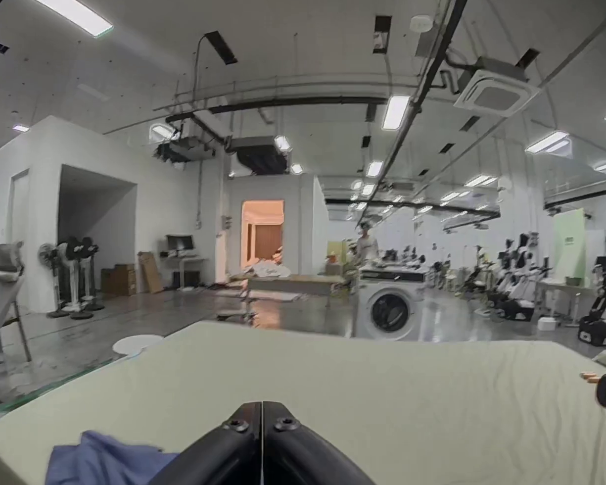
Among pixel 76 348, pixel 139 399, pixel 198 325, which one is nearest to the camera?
pixel 139 399

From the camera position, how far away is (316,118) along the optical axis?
8.567 metres

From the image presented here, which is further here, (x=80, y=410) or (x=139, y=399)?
(x=139, y=399)

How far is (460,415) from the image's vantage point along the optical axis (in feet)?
1.880

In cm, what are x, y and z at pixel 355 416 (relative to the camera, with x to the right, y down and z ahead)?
(14.3, 41.5, 58.9)

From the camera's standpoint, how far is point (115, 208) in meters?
5.145

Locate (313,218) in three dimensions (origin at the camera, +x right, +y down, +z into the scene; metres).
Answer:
(0.300, -0.665, 7.597)

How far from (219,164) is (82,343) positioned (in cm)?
594.1

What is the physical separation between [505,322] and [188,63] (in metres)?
8.580

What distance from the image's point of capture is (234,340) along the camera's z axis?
111.1 centimetres

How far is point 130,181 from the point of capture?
4923mm

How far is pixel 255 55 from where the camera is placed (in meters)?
5.466

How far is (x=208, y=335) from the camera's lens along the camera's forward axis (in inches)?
44.22

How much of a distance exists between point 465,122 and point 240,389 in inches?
381.04

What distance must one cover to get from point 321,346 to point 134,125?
30.574 ft

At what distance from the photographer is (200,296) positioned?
5.523 meters

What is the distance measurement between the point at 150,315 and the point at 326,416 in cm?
372.6

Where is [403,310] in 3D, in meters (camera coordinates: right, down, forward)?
(0.929, 0.588, 2.407)

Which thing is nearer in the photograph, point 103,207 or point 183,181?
point 103,207

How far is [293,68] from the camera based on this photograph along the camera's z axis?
5.957 meters

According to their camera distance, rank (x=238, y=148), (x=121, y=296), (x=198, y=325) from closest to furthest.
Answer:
1. (x=198, y=325)
2. (x=121, y=296)
3. (x=238, y=148)

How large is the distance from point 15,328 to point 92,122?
746.6 centimetres

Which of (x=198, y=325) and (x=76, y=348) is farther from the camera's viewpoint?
(x=76, y=348)
